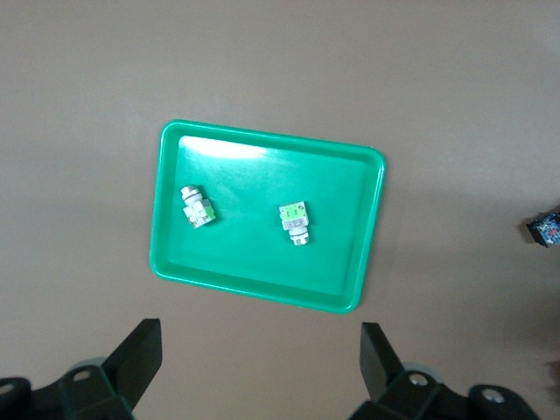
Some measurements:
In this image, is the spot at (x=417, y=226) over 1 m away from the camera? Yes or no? no
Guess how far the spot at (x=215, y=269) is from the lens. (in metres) 0.560 m
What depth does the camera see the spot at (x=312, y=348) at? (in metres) 0.559 m
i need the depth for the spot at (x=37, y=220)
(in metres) 0.584 m
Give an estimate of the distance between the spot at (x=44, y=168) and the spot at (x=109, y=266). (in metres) 0.198 m
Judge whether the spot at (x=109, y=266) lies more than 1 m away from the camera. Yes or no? no
